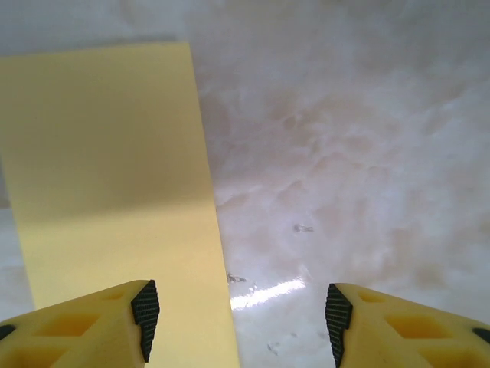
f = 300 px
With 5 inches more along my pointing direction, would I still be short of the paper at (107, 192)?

nope

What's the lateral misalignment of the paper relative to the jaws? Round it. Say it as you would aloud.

three inches left

